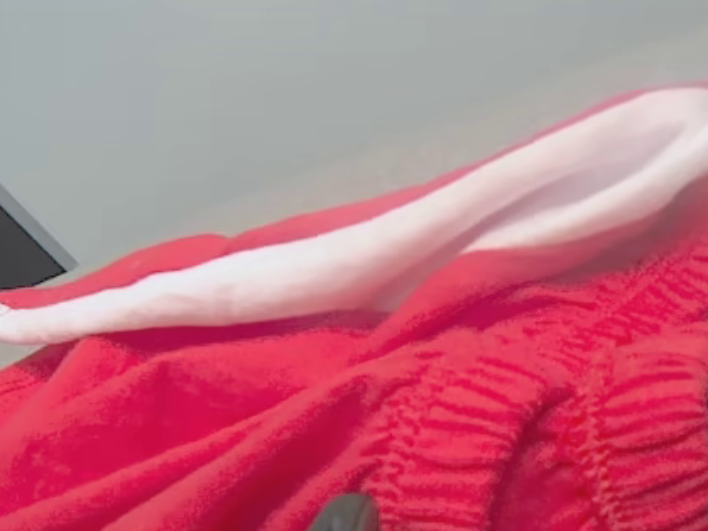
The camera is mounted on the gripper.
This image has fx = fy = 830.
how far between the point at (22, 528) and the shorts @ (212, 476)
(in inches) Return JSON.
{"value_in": 2.2}
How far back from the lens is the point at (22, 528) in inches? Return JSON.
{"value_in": 6.9}
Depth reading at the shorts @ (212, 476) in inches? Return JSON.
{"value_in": 5.6}
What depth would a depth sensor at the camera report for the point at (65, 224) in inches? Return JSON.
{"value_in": 32.2}
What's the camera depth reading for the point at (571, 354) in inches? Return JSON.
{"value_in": 4.8}
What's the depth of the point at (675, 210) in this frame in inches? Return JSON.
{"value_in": 5.2}
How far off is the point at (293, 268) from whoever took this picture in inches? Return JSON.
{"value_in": 7.0}
